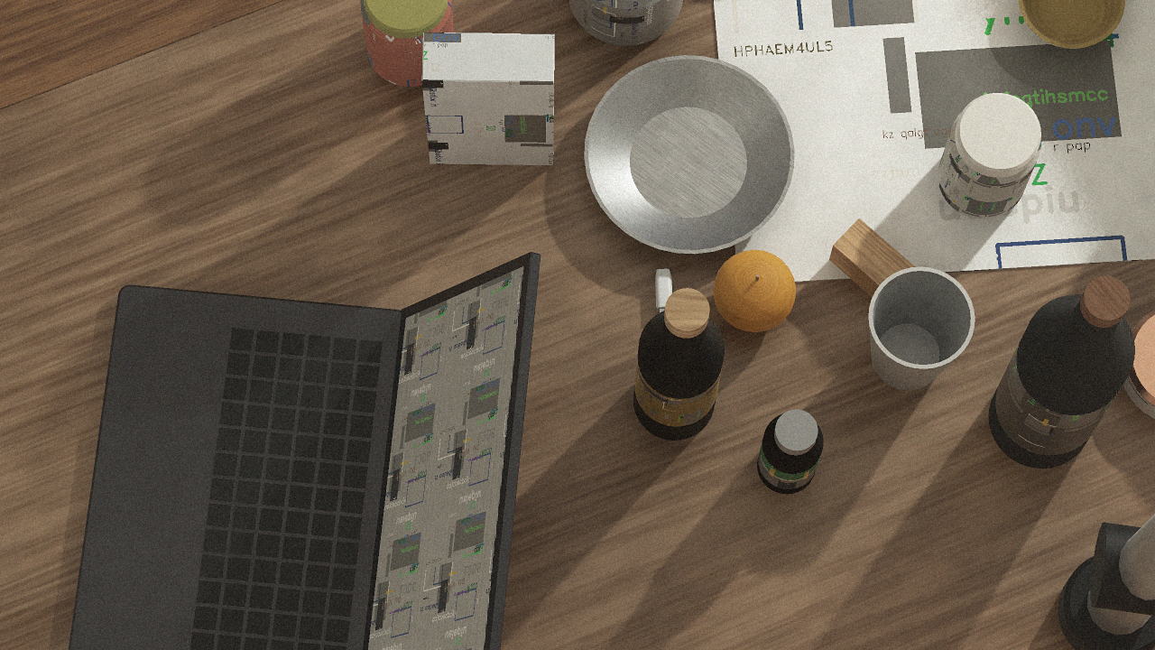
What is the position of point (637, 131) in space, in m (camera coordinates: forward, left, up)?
(2.487, -0.045, 0.145)

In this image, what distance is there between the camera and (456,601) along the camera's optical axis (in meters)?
2.25

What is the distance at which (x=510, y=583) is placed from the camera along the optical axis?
2393mm

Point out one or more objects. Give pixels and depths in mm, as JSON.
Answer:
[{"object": "bottle", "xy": [790, 451], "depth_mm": 2325}]

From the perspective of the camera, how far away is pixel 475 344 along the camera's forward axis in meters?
2.32

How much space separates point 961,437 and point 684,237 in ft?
0.82

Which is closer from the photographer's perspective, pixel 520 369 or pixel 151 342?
pixel 520 369

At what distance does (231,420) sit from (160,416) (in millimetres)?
52

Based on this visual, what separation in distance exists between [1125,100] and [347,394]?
0.63 m

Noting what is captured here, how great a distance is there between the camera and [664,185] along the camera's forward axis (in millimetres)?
2475

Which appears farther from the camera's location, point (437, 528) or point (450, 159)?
point (450, 159)

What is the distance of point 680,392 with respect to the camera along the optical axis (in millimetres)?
2299

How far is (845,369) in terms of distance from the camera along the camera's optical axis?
96.14 inches

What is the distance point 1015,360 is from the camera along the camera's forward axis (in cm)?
229.4

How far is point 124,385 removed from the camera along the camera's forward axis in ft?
7.94

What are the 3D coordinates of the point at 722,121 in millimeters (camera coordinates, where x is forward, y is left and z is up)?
(2490, -109, 153)

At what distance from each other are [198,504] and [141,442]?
0.06m
